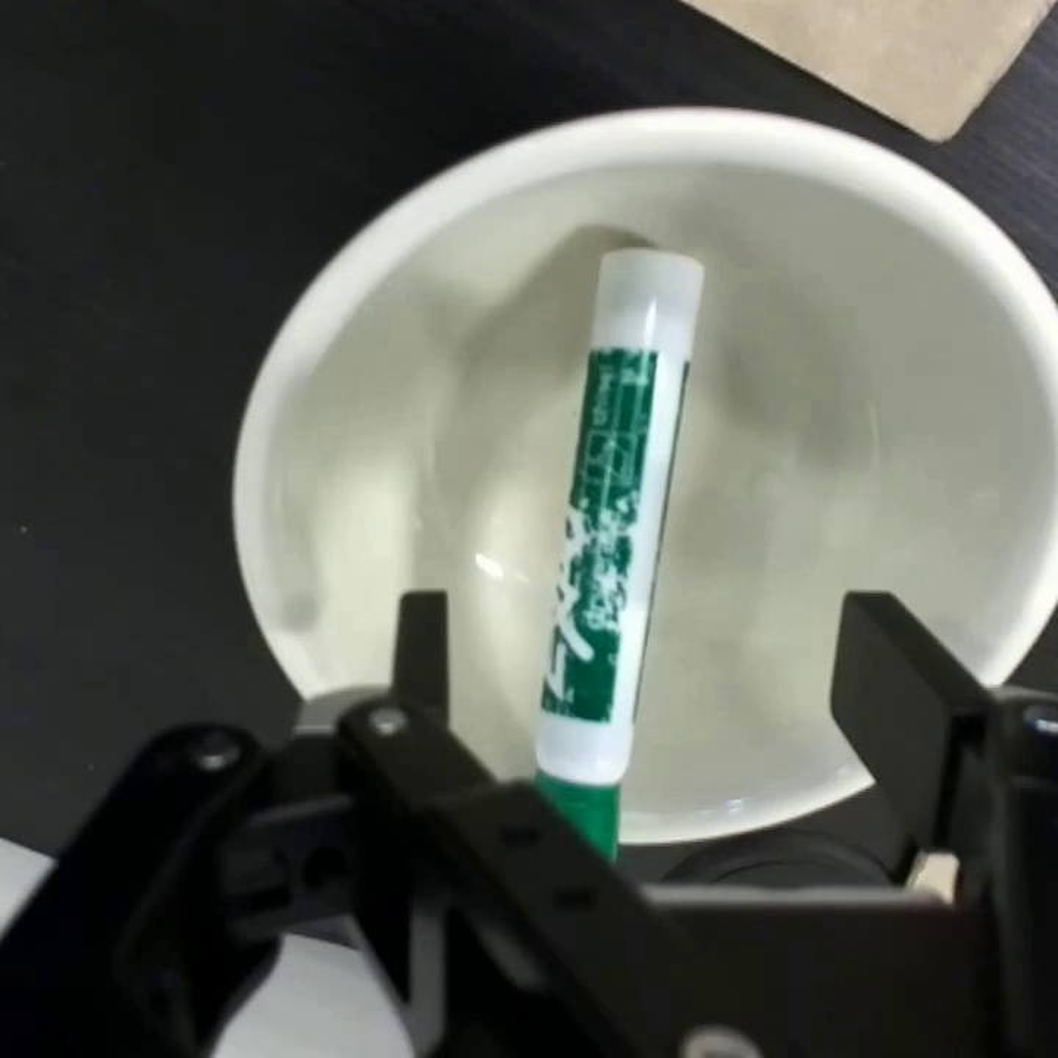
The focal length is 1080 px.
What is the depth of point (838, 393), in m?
0.204
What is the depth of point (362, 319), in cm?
16.1
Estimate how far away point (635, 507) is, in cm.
18.9
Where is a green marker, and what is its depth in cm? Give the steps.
Position in the image: (607, 544)
Endpoints: (563, 543), (657, 557)
Apparent size = √((657 − 563)² + (557 − 543)²) = 95 px
Physical size ≈ 1.7 cm
Distance from the camera = focal length × physical size / apparent size = 1080 × 1.7 / 95 = 19.3 cm
